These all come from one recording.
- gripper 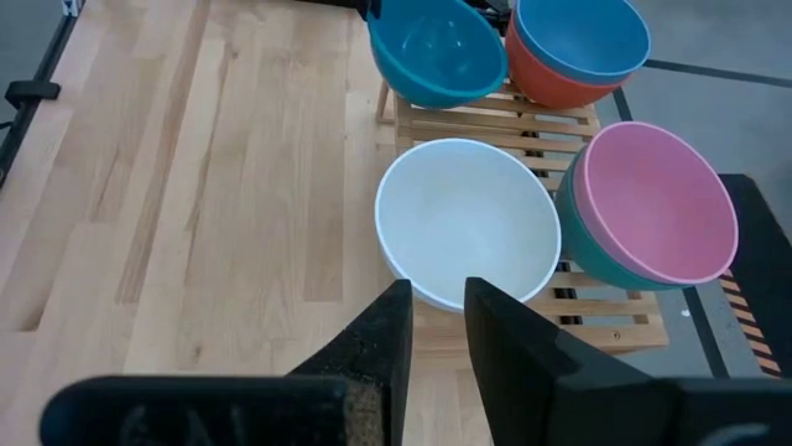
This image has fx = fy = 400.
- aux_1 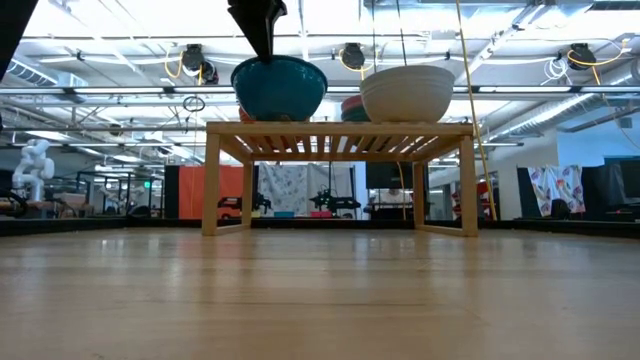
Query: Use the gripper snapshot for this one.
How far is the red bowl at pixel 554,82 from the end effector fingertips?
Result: about 37.7 cm
